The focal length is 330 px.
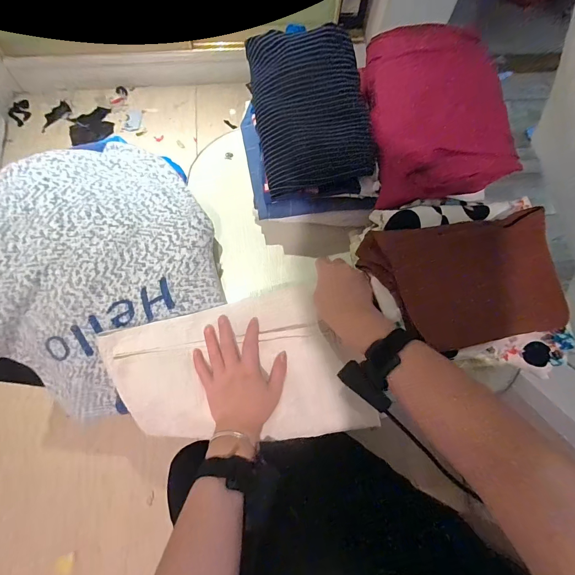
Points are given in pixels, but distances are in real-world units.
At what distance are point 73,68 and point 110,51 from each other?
0.176m

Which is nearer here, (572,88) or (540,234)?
(540,234)

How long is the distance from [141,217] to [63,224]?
111mm

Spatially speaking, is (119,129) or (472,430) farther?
(119,129)

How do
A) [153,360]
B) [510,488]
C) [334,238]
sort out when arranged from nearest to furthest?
[510,488] → [153,360] → [334,238]

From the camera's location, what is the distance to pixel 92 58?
139.5 centimetres

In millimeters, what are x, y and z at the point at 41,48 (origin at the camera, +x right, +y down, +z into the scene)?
(-969, -941, 1289)

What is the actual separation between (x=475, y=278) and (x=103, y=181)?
1.970 feet

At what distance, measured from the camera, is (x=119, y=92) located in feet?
4.461

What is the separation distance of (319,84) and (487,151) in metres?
0.250

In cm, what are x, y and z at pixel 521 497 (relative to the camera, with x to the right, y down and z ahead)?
(18.4, 16.5, 25.8)

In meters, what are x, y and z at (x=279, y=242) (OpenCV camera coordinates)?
(-0.014, -0.080, 0.579)

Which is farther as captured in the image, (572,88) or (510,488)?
(572,88)

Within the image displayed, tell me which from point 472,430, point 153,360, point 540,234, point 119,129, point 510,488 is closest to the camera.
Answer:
point 510,488

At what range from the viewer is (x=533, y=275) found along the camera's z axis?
1.378 ft

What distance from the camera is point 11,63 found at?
1250 millimetres

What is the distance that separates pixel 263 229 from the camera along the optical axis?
58.8 centimetres

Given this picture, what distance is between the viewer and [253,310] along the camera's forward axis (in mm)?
513

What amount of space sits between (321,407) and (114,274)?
14.59 inches

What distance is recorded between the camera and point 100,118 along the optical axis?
51.73 inches

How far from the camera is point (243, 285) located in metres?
0.558

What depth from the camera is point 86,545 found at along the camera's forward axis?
886 millimetres

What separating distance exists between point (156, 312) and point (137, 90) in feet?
4.302
